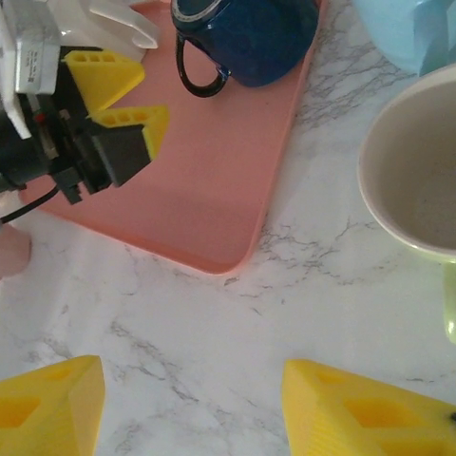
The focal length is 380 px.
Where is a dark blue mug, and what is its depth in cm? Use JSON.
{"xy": [255, 40], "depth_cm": 27.2}
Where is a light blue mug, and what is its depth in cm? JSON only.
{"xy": [422, 35], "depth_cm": 17.6}
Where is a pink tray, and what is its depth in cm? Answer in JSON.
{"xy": [194, 209], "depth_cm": 35.0}
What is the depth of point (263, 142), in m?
0.319
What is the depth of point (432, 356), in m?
0.227
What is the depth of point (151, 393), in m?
0.345
